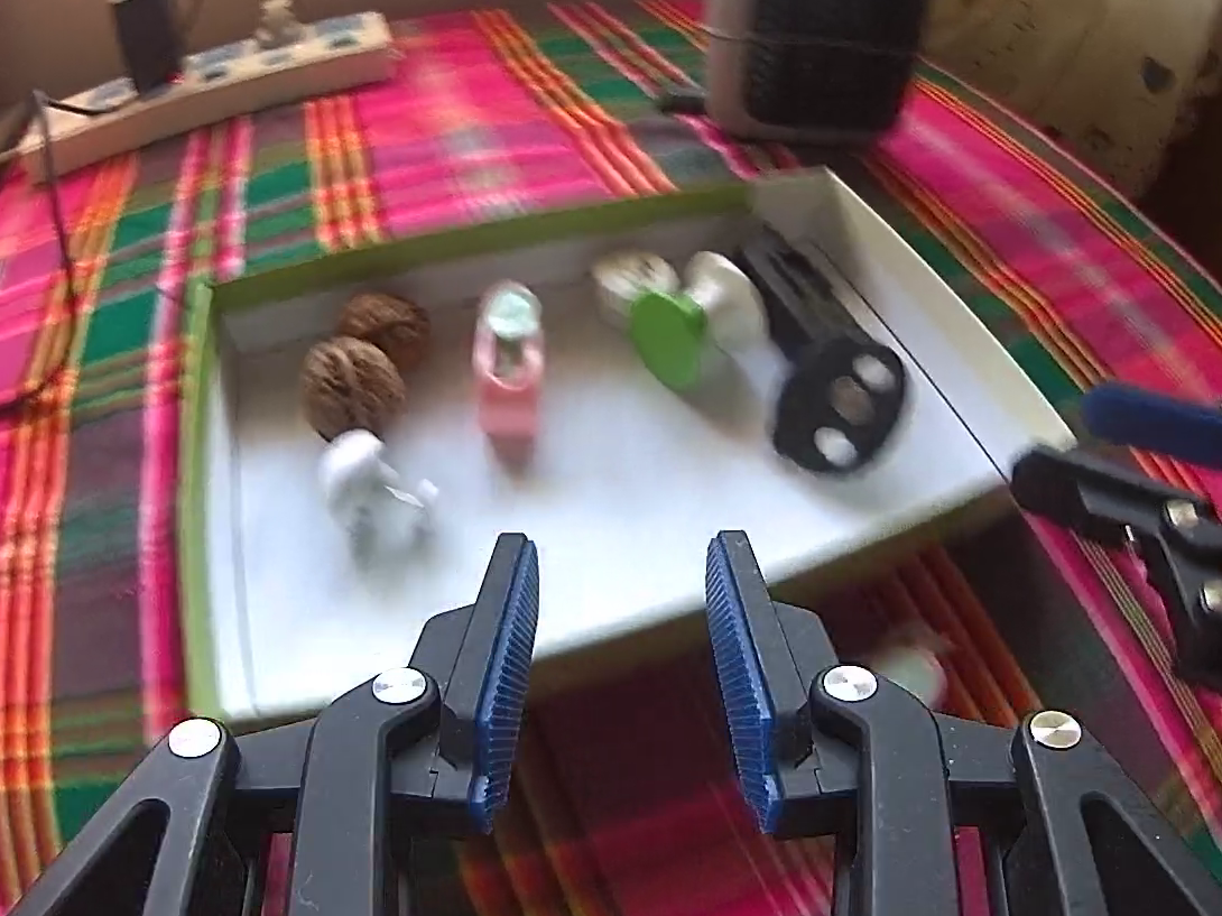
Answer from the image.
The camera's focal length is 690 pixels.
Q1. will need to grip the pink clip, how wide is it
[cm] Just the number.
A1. 2

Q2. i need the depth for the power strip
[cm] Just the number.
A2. 36

